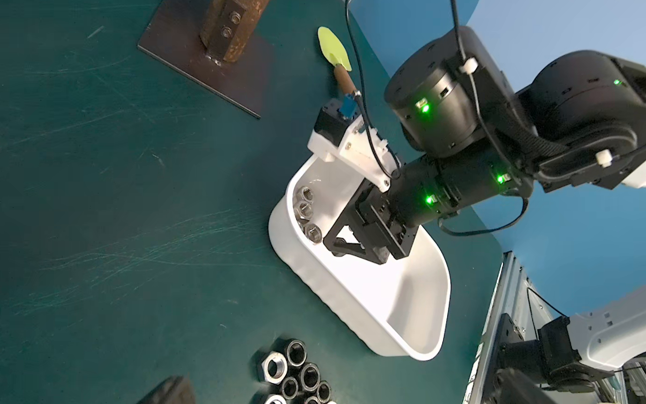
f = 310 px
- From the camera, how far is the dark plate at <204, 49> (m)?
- The camera is 0.37 m from the dark plate at <204, 49>.
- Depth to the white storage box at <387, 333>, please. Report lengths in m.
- The white storage box at <387, 333> sits about 0.31 m away.
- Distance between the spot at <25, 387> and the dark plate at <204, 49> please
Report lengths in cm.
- Close to 32 cm.
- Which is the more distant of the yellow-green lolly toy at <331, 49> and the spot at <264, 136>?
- Farther: the yellow-green lolly toy at <331, 49>
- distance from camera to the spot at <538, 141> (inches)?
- The depth is 8 in.
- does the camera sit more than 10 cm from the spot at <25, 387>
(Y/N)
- Y
